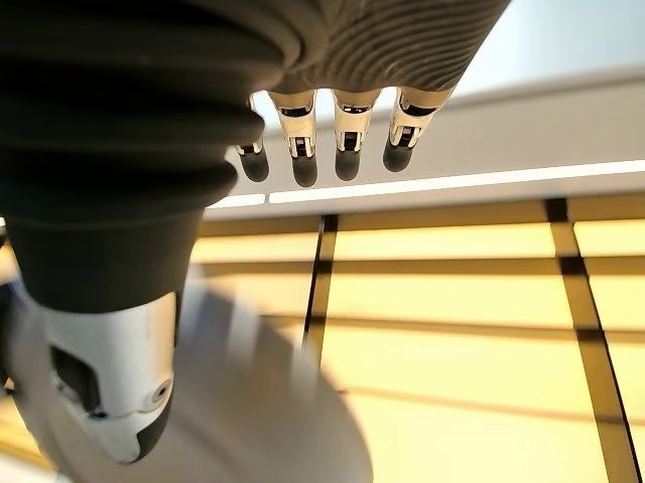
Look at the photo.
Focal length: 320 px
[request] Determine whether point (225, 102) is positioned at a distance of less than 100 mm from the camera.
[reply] Yep.
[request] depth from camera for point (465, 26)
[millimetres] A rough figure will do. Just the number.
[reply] 79
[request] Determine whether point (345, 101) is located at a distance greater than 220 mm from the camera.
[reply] Nope.
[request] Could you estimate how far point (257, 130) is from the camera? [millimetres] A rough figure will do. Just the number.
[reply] 69
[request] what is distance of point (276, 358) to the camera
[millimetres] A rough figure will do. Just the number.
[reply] 180
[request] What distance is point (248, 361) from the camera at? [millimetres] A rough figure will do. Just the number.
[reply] 174
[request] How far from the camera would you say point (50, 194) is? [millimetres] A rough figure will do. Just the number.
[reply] 60
